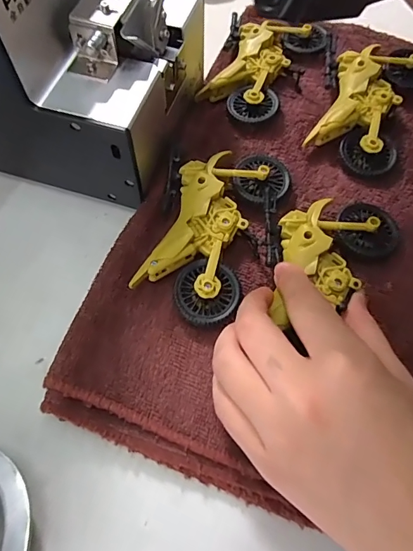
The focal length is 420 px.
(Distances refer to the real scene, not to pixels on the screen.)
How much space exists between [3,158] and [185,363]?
180 mm

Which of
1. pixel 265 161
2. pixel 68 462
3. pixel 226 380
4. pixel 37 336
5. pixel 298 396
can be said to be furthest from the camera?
pixel 265 161

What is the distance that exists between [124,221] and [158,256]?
0.158 feet

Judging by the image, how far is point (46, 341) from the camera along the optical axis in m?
0.242

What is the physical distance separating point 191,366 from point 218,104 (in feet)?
0.634

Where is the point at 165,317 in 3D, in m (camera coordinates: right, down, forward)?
(-0.024, 0.022, 0.242)

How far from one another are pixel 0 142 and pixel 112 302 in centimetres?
13.3

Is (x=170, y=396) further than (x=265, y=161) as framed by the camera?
No

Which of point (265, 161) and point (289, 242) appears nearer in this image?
point (289, 242)

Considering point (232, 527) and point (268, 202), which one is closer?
point (232, 527)

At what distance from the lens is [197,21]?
0.264 metres

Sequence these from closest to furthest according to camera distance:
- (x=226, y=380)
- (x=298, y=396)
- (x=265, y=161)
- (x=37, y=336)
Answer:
(x=298, y=396), (x=226, y=380), (x=37, y=336), (x=265, y=161)

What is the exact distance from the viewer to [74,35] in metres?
0.210

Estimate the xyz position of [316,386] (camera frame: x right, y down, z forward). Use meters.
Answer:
(0.042, 0.042, 0.171)

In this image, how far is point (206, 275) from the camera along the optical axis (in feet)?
0.776

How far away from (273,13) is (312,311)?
13.5 cm

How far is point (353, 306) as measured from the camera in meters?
0.230

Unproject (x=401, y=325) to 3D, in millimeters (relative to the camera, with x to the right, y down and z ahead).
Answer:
(110, 26, 247)

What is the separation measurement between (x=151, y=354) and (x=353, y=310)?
11.0 centimetres

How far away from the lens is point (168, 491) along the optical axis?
21.4 cm

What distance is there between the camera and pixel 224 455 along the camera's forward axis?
212 millimetres

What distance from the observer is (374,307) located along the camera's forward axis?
25.0 cm

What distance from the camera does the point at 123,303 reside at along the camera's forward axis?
240 millimetres
